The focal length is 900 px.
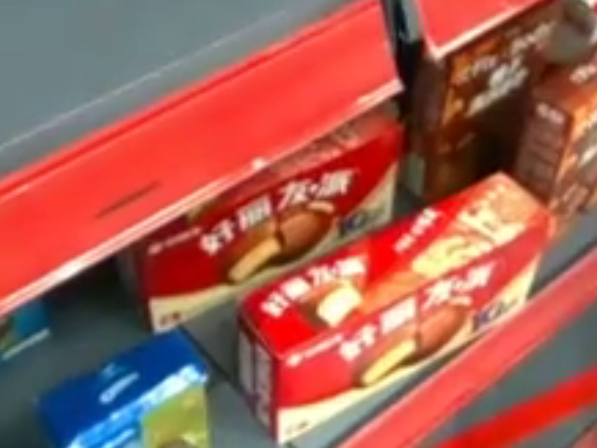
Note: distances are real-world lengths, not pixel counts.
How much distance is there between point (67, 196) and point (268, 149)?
7.6 centimetres

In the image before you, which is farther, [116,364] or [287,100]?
[116,364]

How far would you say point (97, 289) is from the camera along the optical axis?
0.702m

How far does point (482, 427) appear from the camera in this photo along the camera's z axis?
1002mm

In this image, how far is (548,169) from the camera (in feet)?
2.286

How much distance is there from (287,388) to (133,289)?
153 millimetres

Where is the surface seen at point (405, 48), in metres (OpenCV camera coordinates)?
(0.039, -0.068, 0.359)

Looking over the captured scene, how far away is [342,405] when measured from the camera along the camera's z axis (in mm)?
658

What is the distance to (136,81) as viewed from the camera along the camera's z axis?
0.290m

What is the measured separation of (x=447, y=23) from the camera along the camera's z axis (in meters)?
0.355

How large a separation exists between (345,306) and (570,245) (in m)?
0.251

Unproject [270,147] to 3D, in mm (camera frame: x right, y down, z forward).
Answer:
(-11, -27, 321)

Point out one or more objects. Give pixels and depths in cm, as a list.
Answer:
- blue box [125,441]: 52.5 cm

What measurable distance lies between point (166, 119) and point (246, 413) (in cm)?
39.6

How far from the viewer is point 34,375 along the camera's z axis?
2.134ft

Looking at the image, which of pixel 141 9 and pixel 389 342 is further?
pixel 389 342

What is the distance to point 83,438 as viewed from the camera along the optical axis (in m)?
0.506
